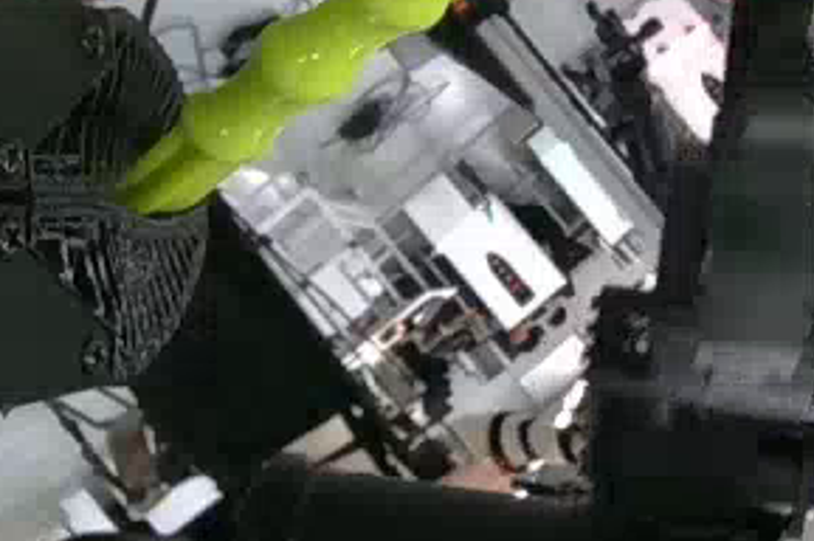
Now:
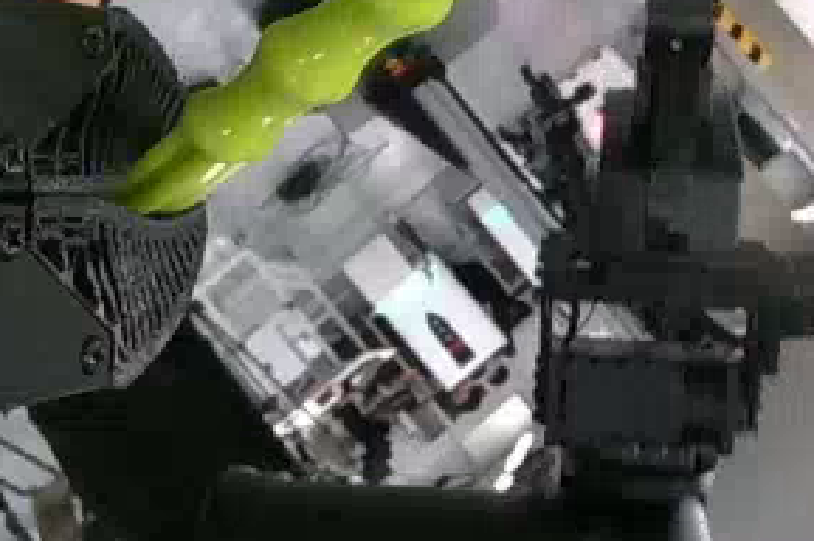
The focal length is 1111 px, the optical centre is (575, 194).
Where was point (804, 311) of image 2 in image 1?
moved
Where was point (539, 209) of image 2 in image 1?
[602, 146]
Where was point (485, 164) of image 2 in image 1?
[548, 103]
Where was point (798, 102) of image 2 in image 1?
out of view
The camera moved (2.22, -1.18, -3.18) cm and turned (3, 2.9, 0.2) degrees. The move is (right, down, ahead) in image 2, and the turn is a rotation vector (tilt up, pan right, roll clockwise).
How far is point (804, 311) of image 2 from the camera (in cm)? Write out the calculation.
Same point in image 1: it moved, so can't triangulate
Depth ≈ 46.9 cm
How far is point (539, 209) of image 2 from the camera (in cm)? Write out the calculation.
Same point in image 1: (602, 146)
Lens distortion: small
Without the rotation = (602, 146) rotated by (-3, -2.9, -0.2) degrees = (546, 204)
Parallax in x = 546 − 539 = 7 px, too small to triangulate
Depth ≈ 322.6 cm
